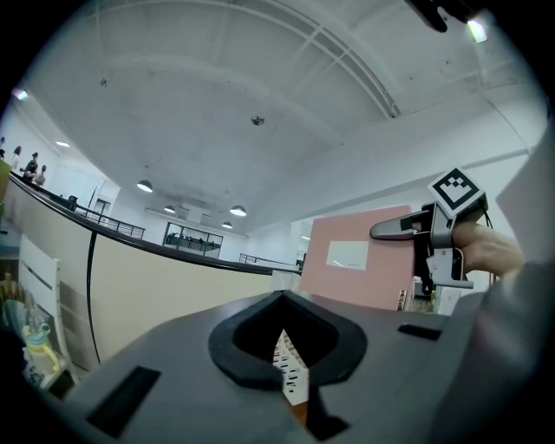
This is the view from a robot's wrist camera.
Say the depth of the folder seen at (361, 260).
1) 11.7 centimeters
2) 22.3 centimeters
2
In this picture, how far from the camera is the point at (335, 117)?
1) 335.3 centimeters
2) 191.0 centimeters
2
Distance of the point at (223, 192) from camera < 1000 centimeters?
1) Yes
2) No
1
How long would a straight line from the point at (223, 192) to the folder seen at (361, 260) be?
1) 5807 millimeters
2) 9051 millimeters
1
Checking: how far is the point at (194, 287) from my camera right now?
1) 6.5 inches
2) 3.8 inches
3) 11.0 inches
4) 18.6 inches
4
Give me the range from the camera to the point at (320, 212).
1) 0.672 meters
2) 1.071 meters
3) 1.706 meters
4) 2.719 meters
4
